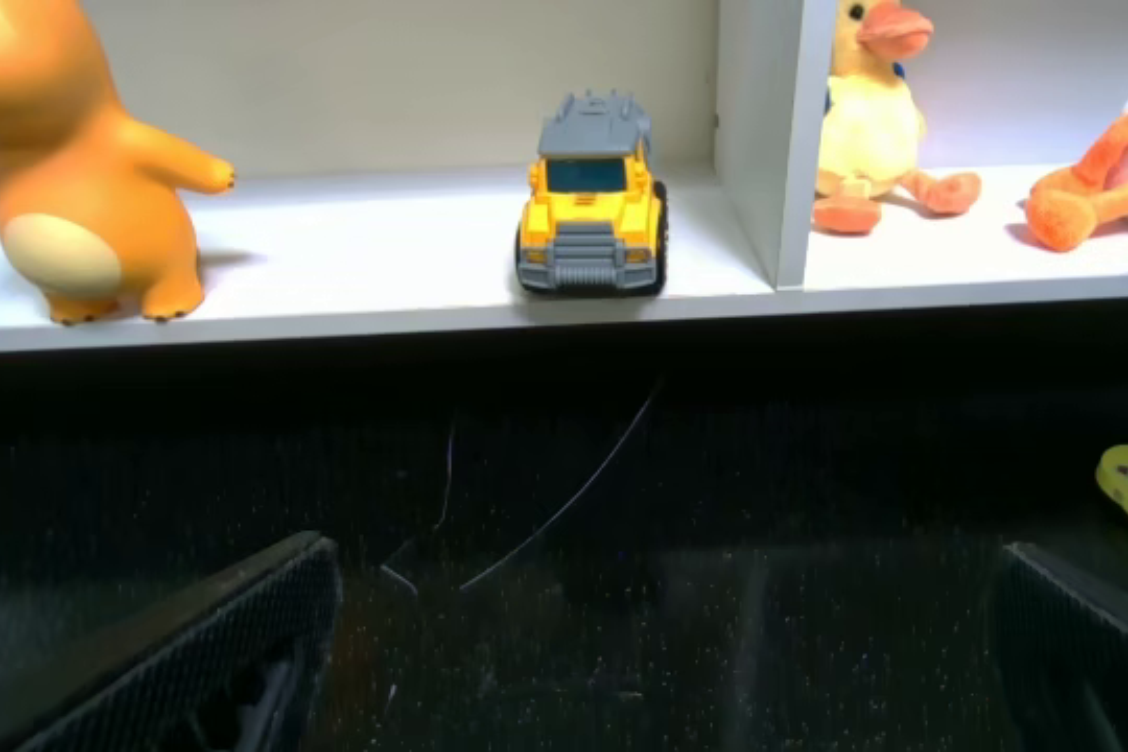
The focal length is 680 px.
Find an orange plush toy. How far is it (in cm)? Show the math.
Location: (84, 170)
Opposite edges: (100, 47), (100, 314)
Size in the image = 314 − 47 = 267 px
Physical size ≈ 10.5 cm
Distance from the camera = focal length × physical size ÷ size in the image = 680 × 10.5 ÷ 267 = 26.7 cm
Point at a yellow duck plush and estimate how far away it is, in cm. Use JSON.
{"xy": [874, 126], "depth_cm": 34.0}
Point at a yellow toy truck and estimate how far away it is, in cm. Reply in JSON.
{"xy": [590, 241], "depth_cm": 26.5}
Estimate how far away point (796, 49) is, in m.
0.259
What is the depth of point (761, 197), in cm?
32.0
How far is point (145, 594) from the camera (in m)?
0.289
